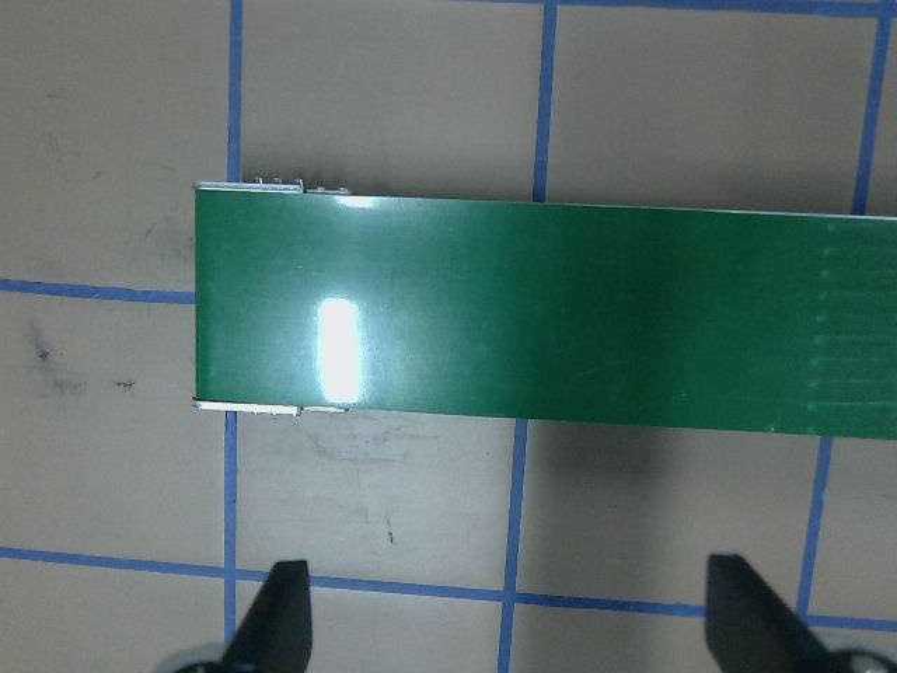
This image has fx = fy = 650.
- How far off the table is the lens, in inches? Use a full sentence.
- The camera is 20.3 inches above the table.
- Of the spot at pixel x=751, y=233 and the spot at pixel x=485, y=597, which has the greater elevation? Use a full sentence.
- The one that's higher is the spot at pixel x=751, y=233.
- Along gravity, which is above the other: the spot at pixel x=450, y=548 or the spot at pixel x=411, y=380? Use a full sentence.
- Of the spot at pixel x=450, y=548 and the spot at pixel x=411, y=380, the spot at pixel x=411, y=380 is higher.
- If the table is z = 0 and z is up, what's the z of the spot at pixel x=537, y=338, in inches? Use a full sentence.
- Relative to the table, the height of the spot at pixel x=537, y=338 is 3.0 inches.
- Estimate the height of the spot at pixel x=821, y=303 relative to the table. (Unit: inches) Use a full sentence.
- The spot at pixel x=821, y=303 is 3.0 inches above the table.
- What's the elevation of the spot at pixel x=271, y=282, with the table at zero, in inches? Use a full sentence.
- The spot at pixel x=271, y=282 is 3.0 inches above the table.
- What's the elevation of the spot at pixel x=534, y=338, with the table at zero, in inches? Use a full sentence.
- The spot at pixel x=534, y=338 is 3.0 inches above the table.
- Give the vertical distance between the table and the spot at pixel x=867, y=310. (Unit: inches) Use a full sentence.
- Measured up from the table, the spot at pixel x=867, y=310 is at 3.0 inches.
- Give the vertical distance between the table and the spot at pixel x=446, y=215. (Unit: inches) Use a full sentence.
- Relative to the table, the height of the spot at pixel x=446, y=215 is 2.9 inches.
